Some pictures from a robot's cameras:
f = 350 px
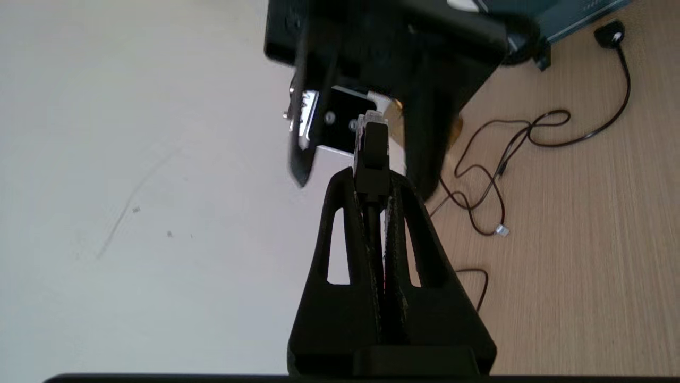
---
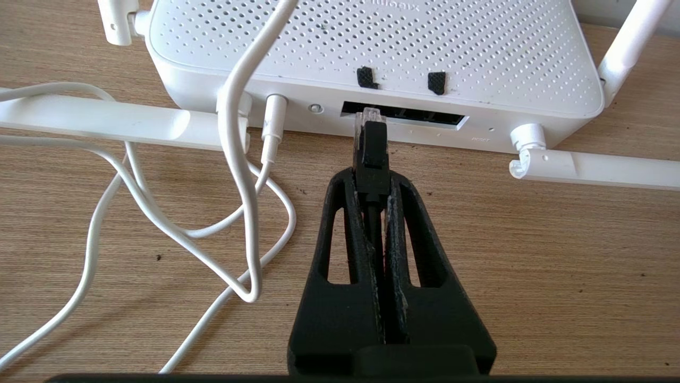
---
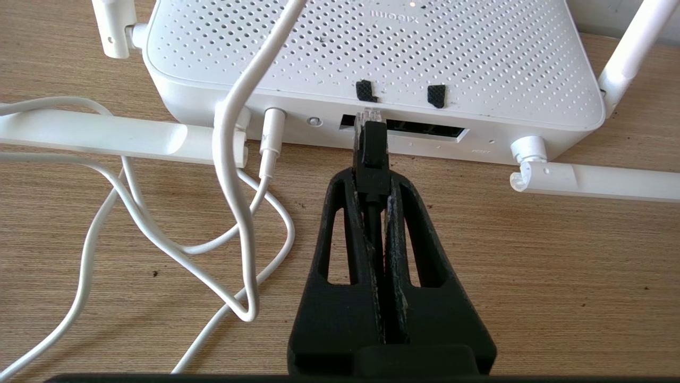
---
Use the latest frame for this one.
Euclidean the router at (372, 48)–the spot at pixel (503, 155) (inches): 3.1
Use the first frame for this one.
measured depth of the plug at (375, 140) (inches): 4.7
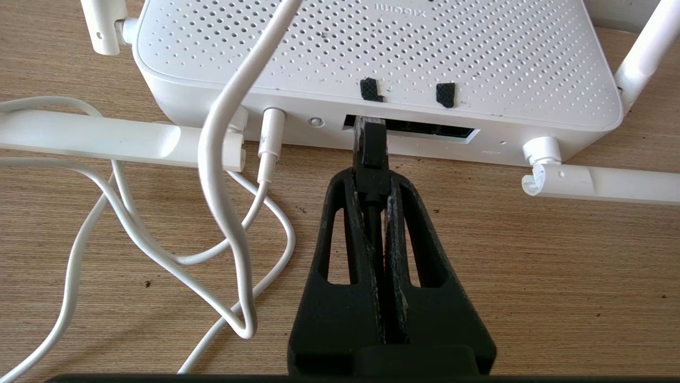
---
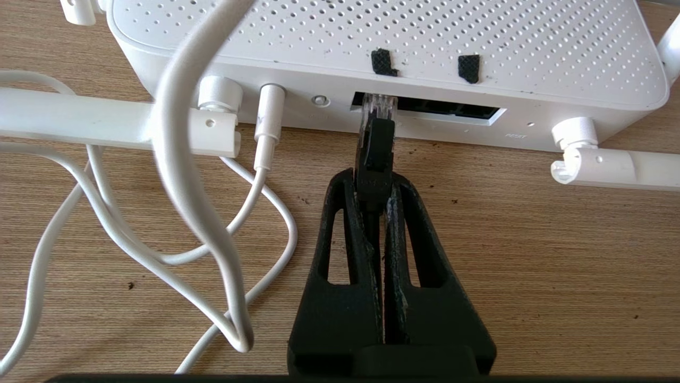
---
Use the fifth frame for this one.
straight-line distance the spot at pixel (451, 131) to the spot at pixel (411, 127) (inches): 0.6
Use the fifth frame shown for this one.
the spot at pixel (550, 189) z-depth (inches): 5.5
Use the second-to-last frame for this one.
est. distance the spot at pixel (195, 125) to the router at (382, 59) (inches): 3.1
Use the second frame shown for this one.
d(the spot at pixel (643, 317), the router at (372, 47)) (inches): 6.4
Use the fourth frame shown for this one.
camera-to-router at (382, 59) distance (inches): 5.2
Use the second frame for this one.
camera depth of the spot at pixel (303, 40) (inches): 5.4
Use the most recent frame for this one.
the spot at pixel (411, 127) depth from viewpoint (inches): 5.2
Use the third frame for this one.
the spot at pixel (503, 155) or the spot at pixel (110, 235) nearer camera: spot at pixel (110, 235)
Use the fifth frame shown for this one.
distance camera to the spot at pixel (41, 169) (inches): 4.6
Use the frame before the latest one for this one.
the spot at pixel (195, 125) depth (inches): 5.6
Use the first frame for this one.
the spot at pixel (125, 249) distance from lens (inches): 16.0
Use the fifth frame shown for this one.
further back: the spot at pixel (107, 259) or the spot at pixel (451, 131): spot at pixel (451, 131)
